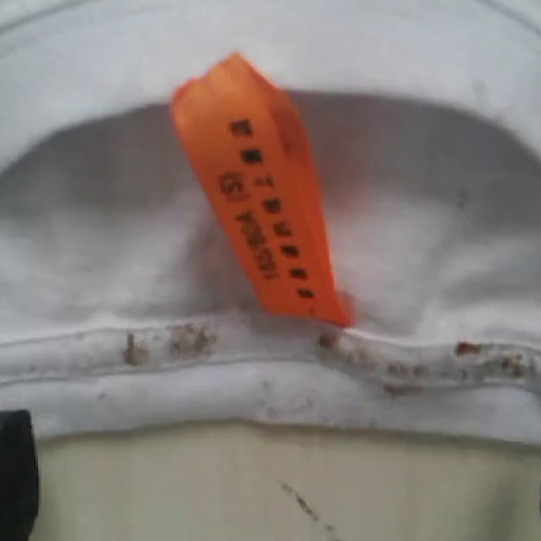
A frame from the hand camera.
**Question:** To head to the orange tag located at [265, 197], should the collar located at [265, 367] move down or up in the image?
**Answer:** up

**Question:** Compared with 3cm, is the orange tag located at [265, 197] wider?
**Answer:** no

